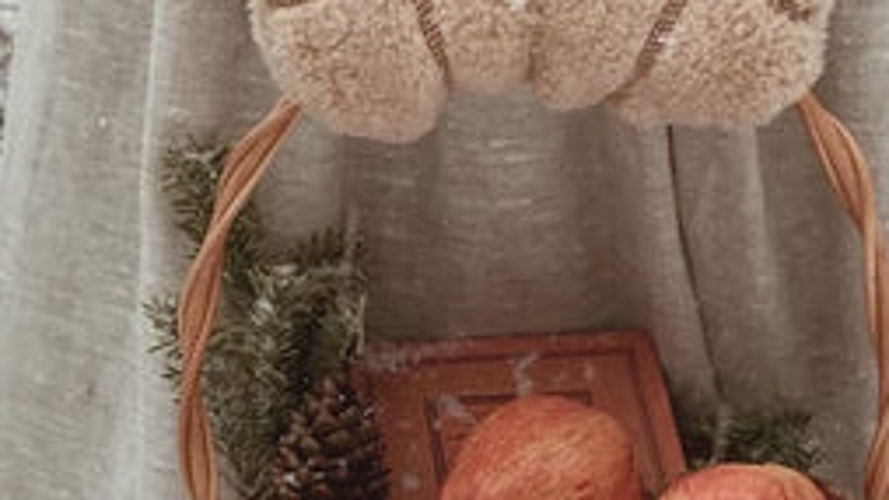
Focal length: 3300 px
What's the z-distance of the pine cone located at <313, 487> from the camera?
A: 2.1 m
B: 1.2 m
B: 1.2 m
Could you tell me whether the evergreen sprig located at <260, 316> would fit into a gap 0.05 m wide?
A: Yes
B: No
B: No
